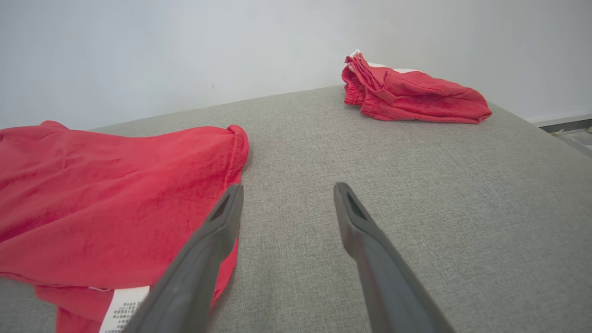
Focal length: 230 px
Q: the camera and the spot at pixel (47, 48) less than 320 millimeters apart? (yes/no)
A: no
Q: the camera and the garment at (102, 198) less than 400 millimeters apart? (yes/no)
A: yes
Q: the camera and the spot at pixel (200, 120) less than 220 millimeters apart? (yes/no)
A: no
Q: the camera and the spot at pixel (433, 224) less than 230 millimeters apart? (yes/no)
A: yes
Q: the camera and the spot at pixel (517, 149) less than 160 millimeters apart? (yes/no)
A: no
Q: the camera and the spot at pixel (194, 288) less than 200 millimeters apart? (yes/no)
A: yes
